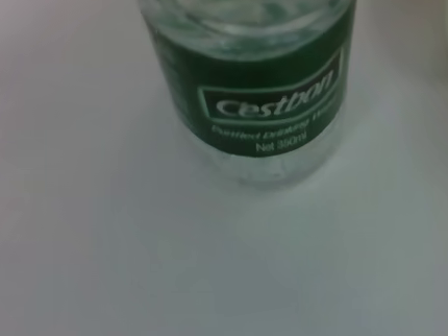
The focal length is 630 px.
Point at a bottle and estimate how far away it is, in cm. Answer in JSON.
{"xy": [254, 67], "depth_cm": 15.7}
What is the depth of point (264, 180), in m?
0.220
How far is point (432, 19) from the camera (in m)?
0.251
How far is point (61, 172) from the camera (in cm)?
23.1
